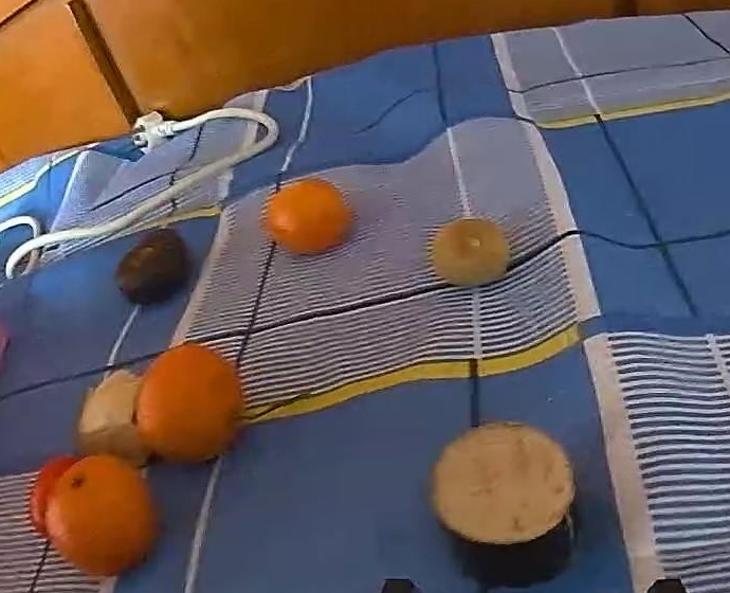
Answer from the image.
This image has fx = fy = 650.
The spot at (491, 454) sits 14.6 centimetres from the camera.
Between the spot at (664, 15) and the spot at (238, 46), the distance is 31.2 centimetres.
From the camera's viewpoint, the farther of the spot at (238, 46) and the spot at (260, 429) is the spot at (238, 46).
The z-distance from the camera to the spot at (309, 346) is 24.4 centimetres.
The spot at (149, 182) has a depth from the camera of 39.7 centimetres.
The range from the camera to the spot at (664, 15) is 41.8 centimetres.
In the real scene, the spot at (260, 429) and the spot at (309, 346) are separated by 3.8 centimetres, point to point.
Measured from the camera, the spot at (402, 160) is 31.9 centimetres away.
